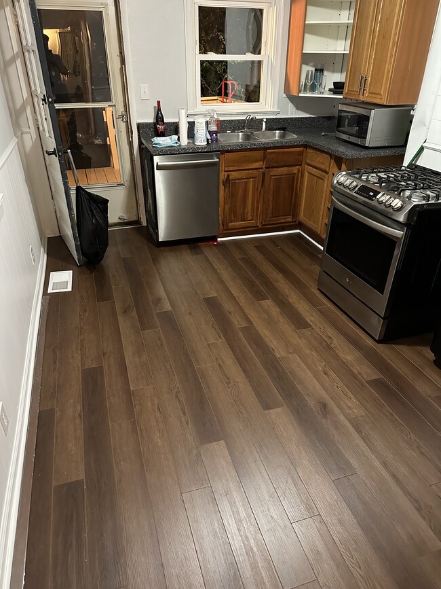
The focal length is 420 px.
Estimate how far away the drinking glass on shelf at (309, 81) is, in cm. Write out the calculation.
Opposite edges: (308, 69), (308, 93)
Actual size ~ 22.3 cm
Apparent size = 93 - 69 = 24 px
Depth = focal length * actual size / apparent size = 420 * 22.3 / 24 = 390.2 cm
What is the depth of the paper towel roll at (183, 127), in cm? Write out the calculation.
Opposite edges: (183, 108), (183, 145)
Actual size ~ 32.1 cm
Apparent size = 145 - 108 = 37 px
Depth = focal length * actual size / apparent size = 420 * 32.1 / 37 = 364.4 cm
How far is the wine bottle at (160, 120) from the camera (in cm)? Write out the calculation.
Opposite edges: (157, 100), (160, 137)
Actual size ~ 32.5 cm
Apparent size = sqrt((160 - 157)**2 + (137 - 100)**2) = 37 px
Depth = focal length * actual size / apparent size = 420 * 32.5 / 37 = 368.9 cm
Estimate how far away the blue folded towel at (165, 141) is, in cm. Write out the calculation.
Opposite edges: (151, 143), (178, 140)
Actual size ~ 22.8 cm
Apparent size = sqrt((178 - 151)**2 + (143 - 140)**2) = 27 px
Depth = focal length * actual size / apparent size = 420 * 22.8 / 27 = 354.7 cm
